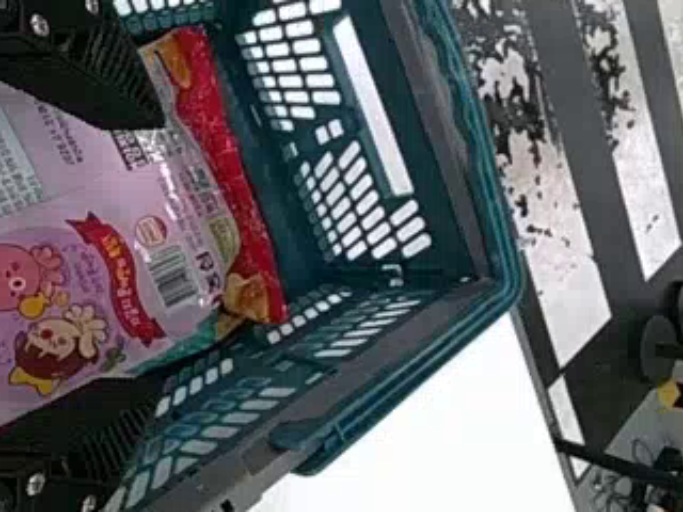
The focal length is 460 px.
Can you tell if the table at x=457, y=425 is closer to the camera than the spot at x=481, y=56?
Yes

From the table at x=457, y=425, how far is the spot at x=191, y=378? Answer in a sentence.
Measured in 3D, the distance from the table at x=457, y=425 to the spot at x=191, y=378 is 0.245 meters.

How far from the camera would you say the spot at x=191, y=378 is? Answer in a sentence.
Seen from the camera, the spot at x=191, y=378 lies at a depth of 0.245 meters.

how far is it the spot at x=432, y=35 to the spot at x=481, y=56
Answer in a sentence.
Measured in 3D, the distance from the spot at x=432, y=35 to the spot at x=481, y=56 is 1.541 meters.

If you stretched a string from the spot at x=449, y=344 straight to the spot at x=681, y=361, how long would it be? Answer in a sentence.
As the crow flies, the spot at x=449, y=344 to the spot at x=681, y=361 is 2.522 meters.

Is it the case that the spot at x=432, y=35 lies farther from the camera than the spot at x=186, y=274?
No

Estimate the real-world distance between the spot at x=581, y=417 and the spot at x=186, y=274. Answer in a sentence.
The real-world distance between the spot at x=581, y=417 and the spot at x=186, y=274 is approximately 1.973 meters.

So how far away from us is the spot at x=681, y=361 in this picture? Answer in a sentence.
From where the picture was taken, the spot at x=681, y=361 is about 2.141 meters away.

